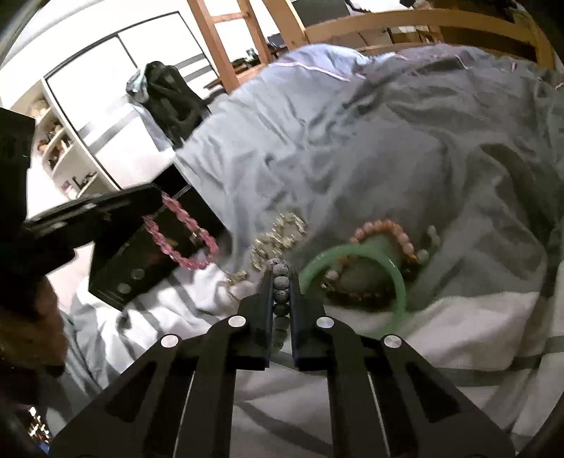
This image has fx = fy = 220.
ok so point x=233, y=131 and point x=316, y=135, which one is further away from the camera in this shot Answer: Point x=233, y=131.
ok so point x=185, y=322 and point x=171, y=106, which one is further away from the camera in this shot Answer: Point x=171, y=106.
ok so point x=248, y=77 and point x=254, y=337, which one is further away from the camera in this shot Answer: Point x=248, y=77.
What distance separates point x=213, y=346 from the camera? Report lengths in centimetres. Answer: About 6.3 centimetres.
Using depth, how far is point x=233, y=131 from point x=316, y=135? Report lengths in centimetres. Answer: About 15.7 centimetres.
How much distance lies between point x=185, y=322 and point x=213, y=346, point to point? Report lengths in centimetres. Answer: About 12.9 centimetres.
